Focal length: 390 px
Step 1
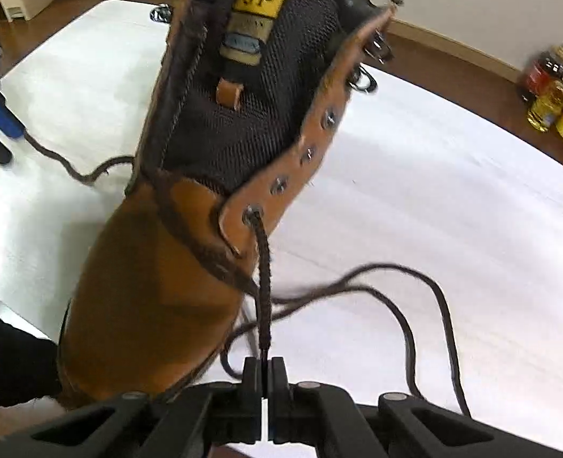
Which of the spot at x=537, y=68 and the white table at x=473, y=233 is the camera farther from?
It's the spot at x=537, y=68.
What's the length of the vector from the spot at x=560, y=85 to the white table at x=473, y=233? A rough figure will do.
It's about 142 centimeters.
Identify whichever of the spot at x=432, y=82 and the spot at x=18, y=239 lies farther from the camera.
That would be the spot at x=432, y=82.
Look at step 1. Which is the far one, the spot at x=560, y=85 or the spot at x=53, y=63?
the spot at x=560, y=85
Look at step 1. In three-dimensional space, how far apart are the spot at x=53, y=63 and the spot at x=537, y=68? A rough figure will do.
About 166 centimeters, straight-line.
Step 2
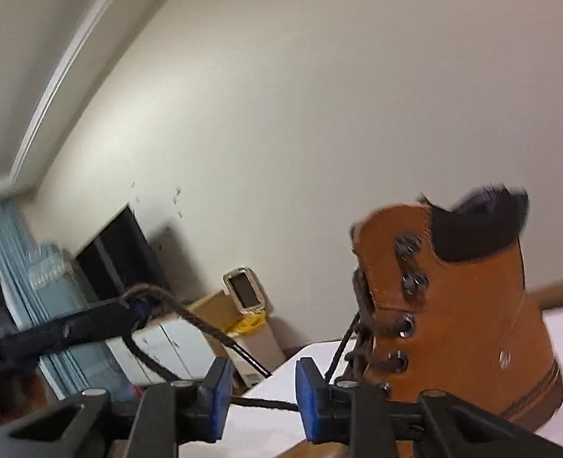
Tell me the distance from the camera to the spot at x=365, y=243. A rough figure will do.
Somewhere near 20 centimeters.
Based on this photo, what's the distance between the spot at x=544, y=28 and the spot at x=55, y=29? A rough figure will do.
Around 282 centimeters, point to point.
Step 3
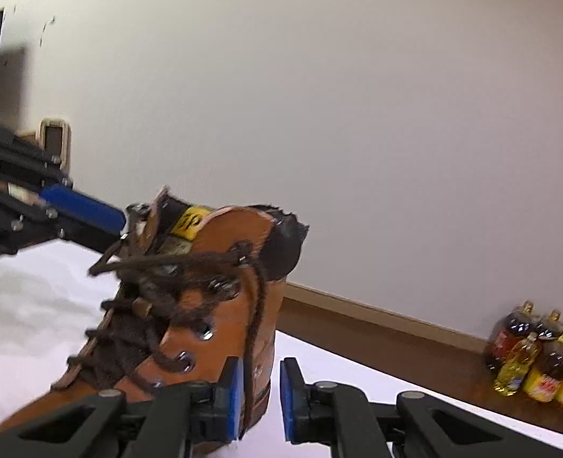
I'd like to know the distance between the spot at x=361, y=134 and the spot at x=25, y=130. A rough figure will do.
Close to 217 centimeters.
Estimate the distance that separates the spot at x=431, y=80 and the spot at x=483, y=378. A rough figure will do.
approx 137 centimeters
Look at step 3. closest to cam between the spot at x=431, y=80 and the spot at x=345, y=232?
the spot at x=431, y=80
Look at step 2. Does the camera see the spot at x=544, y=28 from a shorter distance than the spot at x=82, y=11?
Yes
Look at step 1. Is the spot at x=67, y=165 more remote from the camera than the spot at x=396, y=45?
No
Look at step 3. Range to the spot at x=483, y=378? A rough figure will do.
About 162 centimeters from the camera.
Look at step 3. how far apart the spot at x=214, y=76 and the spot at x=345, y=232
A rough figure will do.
I get 97 centimeters.
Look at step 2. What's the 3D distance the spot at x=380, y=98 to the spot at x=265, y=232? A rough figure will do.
Just about 102 centimeters.
